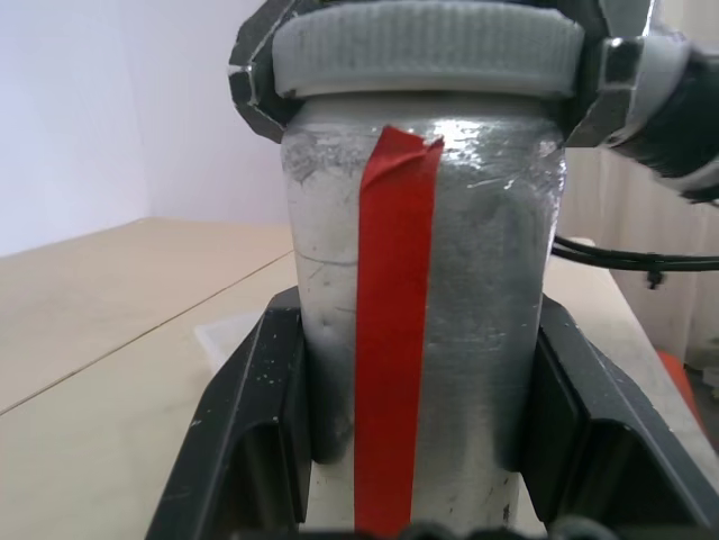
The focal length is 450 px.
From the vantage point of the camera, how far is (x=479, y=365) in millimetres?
64

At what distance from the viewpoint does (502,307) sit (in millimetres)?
62

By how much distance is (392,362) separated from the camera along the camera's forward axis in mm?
63

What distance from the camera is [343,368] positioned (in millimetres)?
68

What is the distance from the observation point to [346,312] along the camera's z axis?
0.06 metres

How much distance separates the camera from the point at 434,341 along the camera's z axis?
0.06 m

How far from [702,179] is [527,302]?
0.20m

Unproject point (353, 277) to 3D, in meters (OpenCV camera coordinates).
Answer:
(-0.001, 0.001, 0.062)

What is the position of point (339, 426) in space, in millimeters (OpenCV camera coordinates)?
(-3, 25, 72)

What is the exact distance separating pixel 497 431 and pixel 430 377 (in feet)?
0.05

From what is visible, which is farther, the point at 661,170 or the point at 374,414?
the point at 661,170

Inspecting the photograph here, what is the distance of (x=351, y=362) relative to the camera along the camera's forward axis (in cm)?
6.7

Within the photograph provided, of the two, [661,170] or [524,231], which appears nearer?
[524,231]

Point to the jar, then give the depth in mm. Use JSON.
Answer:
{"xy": [421, 304], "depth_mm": 60}

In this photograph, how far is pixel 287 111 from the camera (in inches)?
2.69

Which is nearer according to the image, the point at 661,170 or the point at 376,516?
the point at 376,516

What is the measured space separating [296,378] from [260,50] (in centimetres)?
4.9
